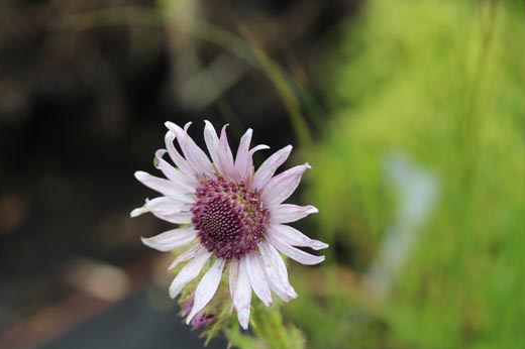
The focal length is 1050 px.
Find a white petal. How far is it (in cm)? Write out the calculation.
Position in the image: (242, 298)
Edge pixels: (239, 264), (243, 328)
Apparent size = sqrt((243 - 239)^2 + (328 - 264)^2) = 64 px
Actual size ≈ 1.9 cm
Distance = focal length * actual size / apparent size = 1050 * 1.9 / 64 = 31.2 cm
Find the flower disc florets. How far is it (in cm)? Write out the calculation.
Position in the image: (228, 218)
Edge pixels: (208, 181), (246, 253)
Apparent size = sqrt((246 - 208)^2 + (253 - 181)^2) = 81 px
Actual size ≈ 2.7 cm
Distance = focal length * actual size / apparent size = 1050 * 2.7 / 81 = 35.0 cm
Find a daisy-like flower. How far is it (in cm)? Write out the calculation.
Position in the image: (228, 218)
Edge pixels: (170, 123), (285, 301)
Apparent size = sqrt((285 - 170)^2 + (301 - 123)^2) = 212 px
Actual size ≈ 6.8 cm
Distance = focal length * actual size / apparent size = 1050 * 6.8 / 212 = 33.7 cm
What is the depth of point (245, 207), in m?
0.346
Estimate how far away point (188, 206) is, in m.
0.346
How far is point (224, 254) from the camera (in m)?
0.341
